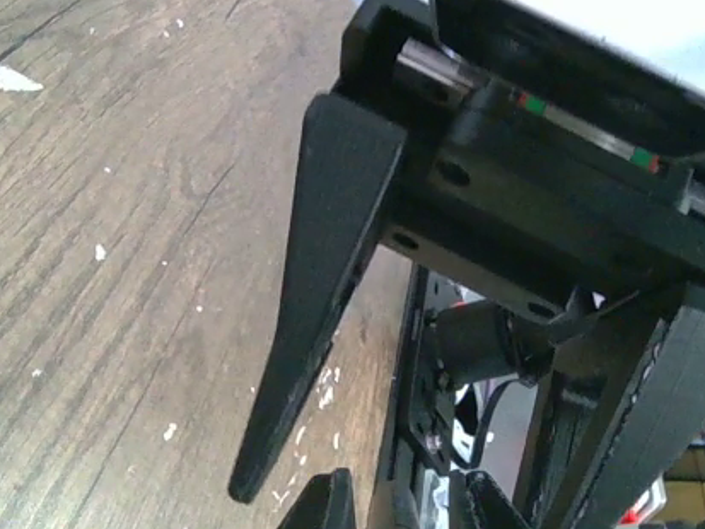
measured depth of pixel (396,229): 16.6 cm
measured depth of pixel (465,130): 12.4 cm
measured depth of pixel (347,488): 8.5 cm
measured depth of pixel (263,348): 35.1 cm
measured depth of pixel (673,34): 6.9 cm
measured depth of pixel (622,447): 12.0 cm
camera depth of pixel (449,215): 16.3 cm
